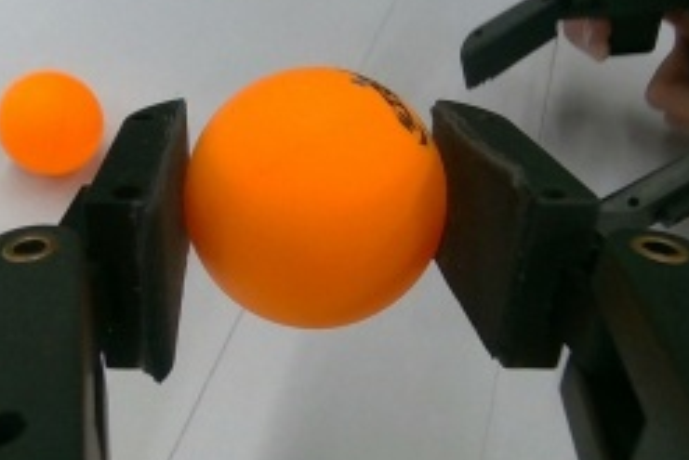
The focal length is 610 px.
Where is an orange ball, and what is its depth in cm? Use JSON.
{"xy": [313, 185], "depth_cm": 7.1}
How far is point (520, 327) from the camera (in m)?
0.074
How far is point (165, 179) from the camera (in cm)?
7.8
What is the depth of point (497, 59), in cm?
24.0
